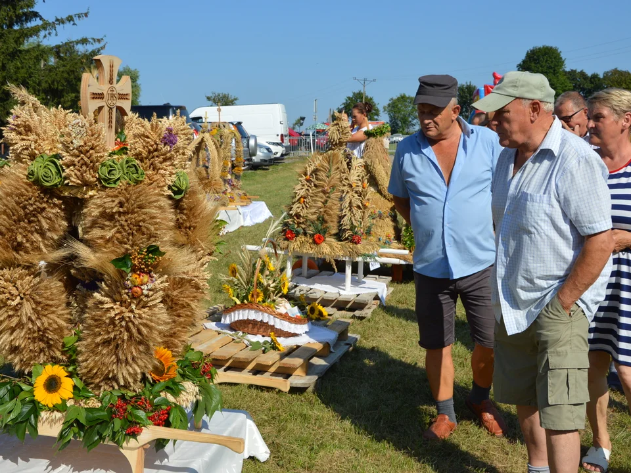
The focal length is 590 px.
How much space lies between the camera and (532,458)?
273 centimetres

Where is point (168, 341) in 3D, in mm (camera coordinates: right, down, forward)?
(-729, 523, 2928)

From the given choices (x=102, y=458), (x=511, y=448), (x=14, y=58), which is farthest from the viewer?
(x=14, y=58)

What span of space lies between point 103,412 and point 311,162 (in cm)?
415

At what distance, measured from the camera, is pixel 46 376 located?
2.65m

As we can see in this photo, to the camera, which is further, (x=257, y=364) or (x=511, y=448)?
(x=257, y=364)

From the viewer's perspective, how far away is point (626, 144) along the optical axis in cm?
316

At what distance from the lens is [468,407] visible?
4065 millimetres

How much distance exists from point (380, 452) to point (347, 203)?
10.6ft

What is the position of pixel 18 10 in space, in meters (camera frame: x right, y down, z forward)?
(-13.75, -10.46, 27.19)

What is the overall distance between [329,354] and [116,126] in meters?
2.63

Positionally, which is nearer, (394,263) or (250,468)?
(250,468)

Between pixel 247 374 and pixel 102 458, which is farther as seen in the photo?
pixel 247 374

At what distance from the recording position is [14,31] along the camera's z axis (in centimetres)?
2659

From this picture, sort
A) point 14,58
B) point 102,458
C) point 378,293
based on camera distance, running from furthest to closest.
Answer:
point 14,58 > point 378,293 > point 102,458

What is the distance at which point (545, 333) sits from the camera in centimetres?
249

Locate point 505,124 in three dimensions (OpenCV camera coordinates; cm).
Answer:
(81, -48, 254)

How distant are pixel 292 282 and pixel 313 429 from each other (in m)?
3.12

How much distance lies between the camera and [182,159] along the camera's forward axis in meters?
2.92

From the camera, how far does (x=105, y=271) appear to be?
2580 millimetres

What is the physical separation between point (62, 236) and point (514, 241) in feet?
6.79

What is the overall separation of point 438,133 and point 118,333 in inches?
83.0

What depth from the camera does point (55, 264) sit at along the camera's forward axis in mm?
2894
